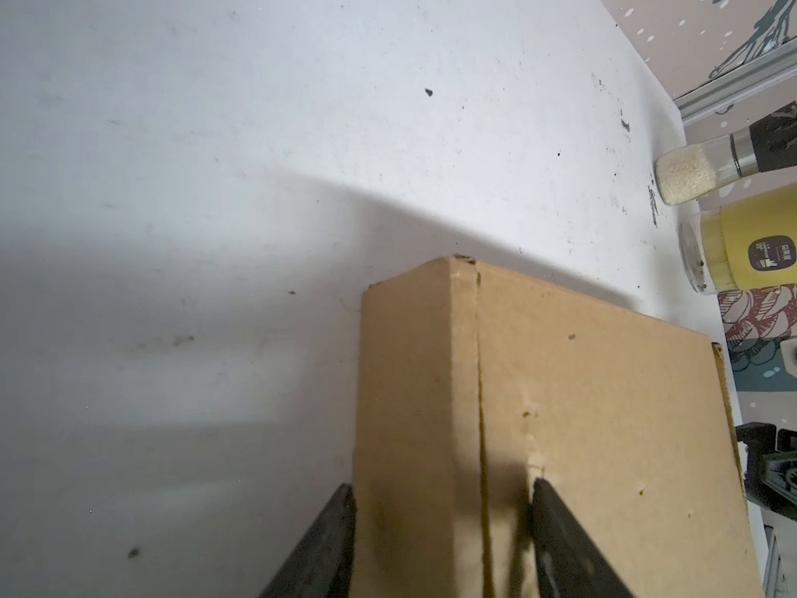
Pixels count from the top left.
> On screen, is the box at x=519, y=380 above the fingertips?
yes
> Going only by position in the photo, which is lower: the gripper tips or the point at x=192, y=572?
the point at x=192, y=572
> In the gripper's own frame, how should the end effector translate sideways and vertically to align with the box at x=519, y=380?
2.5 centimeters to the right; 2.1 centimeters up
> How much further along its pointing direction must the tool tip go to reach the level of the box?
roughly 2.1 centimeters
